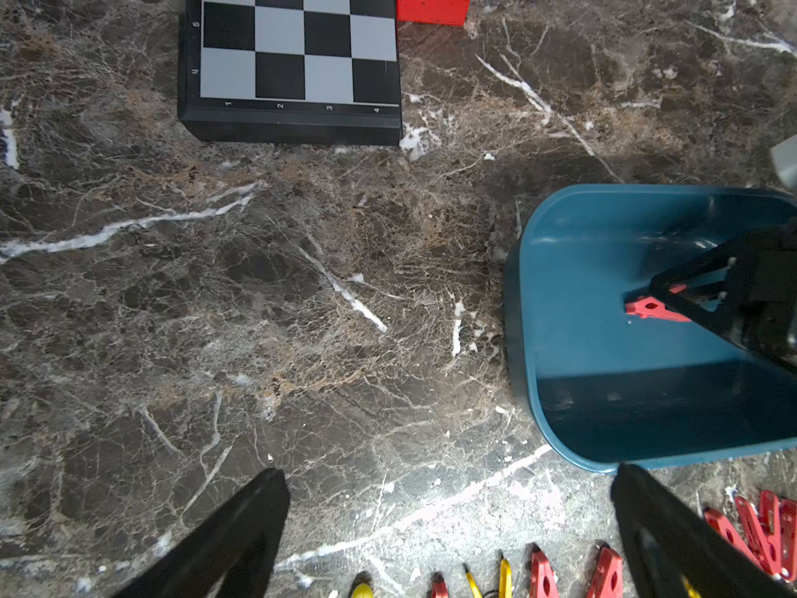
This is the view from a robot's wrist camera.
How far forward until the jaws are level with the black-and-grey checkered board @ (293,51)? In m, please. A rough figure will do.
Around 0.21 m forward.

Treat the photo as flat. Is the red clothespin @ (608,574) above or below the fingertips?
The red clothespin @ (608,574) appears below the fingertips in the photo.

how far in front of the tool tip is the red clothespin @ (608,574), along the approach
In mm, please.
66 mm more.

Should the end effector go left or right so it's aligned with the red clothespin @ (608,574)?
For the red clothespin @ (608,574), it's right.

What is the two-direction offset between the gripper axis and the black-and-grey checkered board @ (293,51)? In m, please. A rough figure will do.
Move the gripper 0.10 m to the left and 0.12 m up.

